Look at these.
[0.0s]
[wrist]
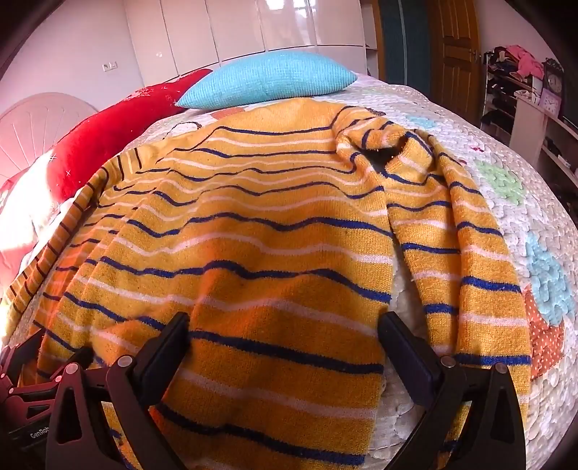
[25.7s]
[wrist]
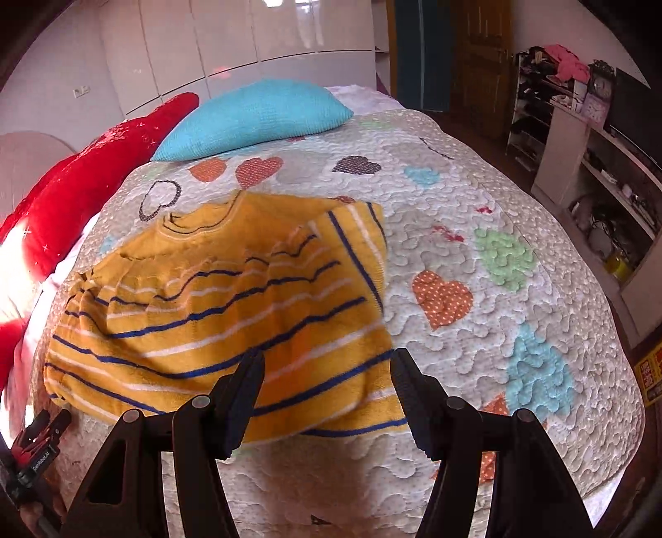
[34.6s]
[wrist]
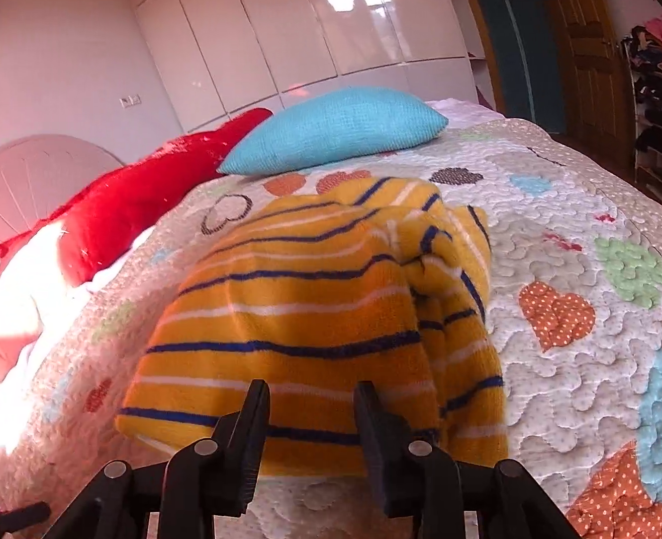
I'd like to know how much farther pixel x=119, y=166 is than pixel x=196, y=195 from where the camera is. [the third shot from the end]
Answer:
Roughly 3.9 inches.
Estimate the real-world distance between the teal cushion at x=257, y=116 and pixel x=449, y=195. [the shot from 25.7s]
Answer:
Around 15.1 inches.
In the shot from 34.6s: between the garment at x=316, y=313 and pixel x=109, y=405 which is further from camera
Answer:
That's pixel x=109, y=405.
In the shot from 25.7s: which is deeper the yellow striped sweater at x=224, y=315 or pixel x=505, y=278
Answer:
It would be pixel x=505, y=278.
